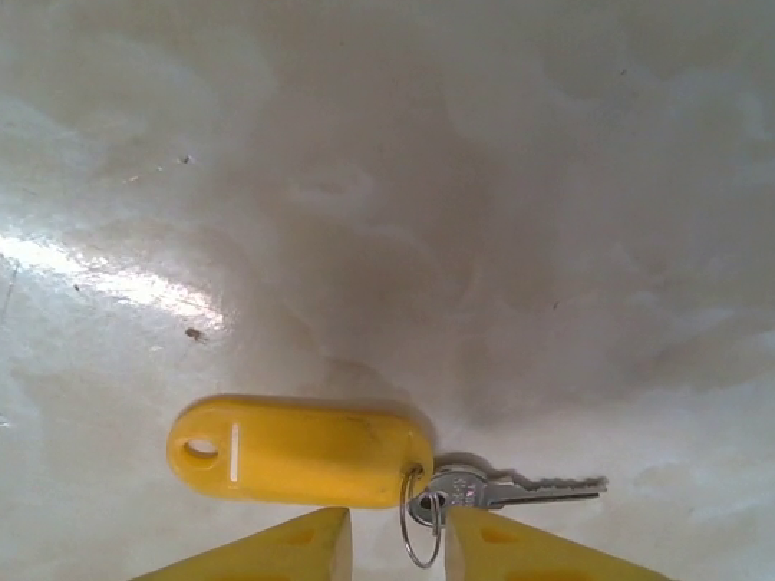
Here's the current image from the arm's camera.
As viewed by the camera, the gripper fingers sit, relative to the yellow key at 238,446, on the right.
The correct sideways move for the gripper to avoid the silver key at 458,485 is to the left.
